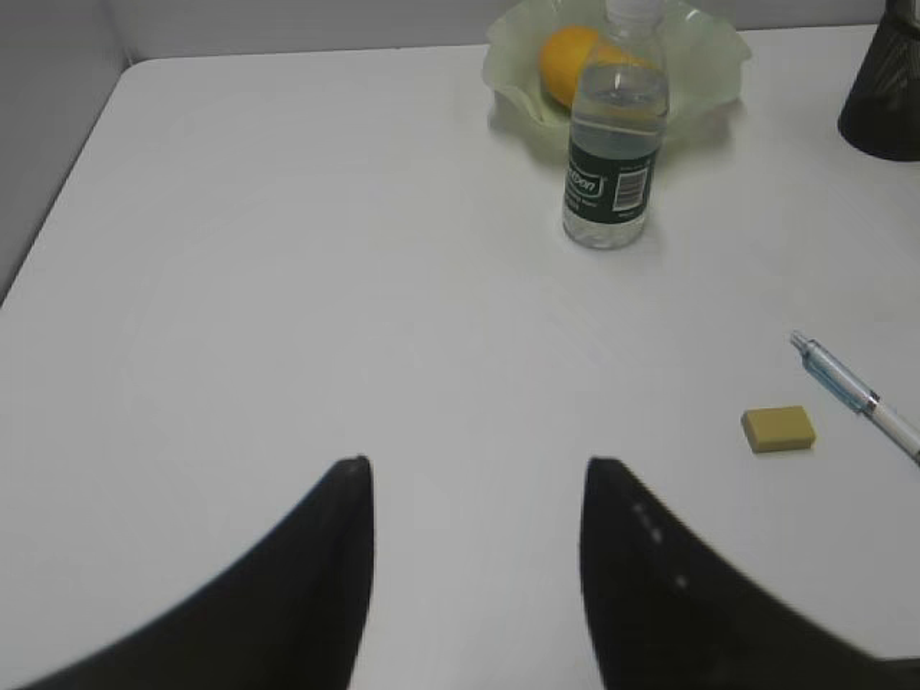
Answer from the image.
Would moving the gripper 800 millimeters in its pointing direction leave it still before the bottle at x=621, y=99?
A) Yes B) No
B) No
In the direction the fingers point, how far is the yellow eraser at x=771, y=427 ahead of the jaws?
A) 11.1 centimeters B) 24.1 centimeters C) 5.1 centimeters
B) 24.1 centimeters
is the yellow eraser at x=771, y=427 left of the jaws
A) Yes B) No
B) No
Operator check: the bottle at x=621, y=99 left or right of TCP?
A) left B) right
B) right
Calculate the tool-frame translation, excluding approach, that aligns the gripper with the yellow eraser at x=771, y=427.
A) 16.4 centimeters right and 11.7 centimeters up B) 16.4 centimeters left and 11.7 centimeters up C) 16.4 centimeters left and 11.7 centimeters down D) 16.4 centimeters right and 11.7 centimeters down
D) 16.4 centimeters right and 11.7 centimeters down
